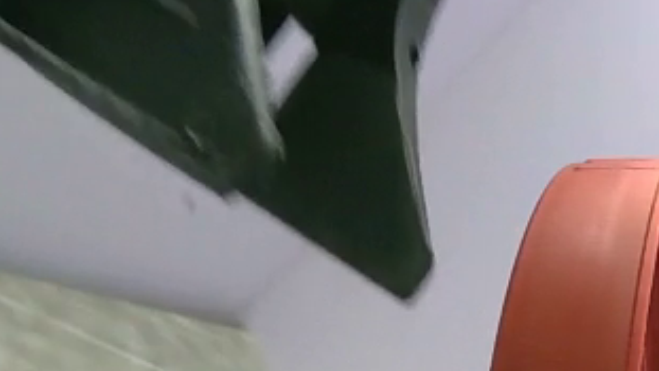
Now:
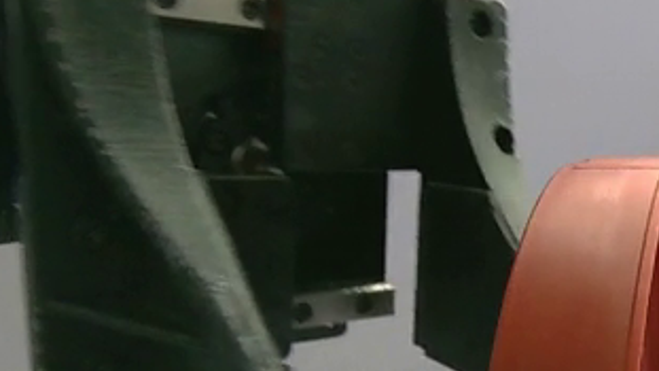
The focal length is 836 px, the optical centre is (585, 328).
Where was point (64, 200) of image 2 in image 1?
out of view
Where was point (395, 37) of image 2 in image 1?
moved
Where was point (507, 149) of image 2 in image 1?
moved
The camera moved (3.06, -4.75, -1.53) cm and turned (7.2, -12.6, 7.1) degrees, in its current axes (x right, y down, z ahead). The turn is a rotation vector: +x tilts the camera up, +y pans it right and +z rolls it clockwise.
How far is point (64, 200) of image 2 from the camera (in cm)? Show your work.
In image 1: out of view, so can't triangulate
Depth by eye: about 16.7 cm
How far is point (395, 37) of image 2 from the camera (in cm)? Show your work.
In image 1: it moved, so can't triangulate
Depth by eye: about 22.3 cm
